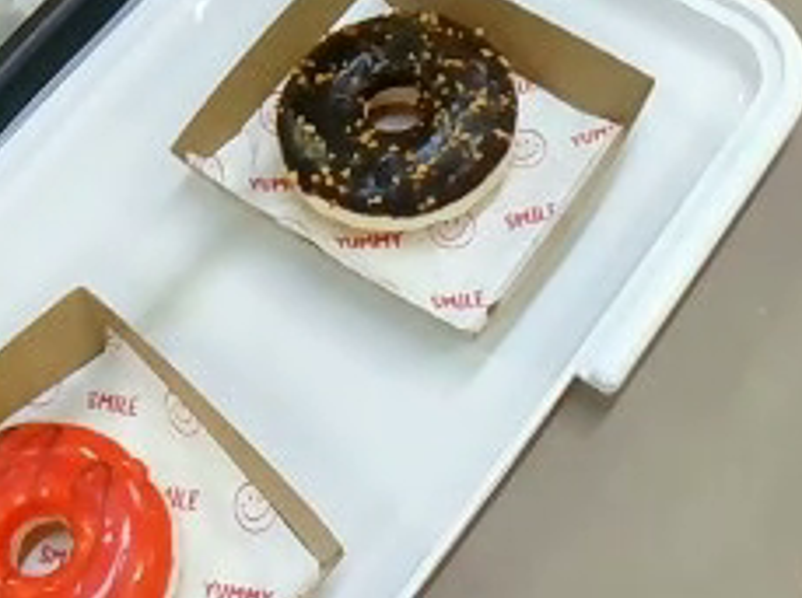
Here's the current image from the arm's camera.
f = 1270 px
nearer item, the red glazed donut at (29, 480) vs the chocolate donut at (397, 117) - The red glazed donut
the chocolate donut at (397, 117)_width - 9.1 cm
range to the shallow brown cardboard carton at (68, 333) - 45.5 cm
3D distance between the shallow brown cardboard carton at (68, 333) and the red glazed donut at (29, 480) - 6.0 cm
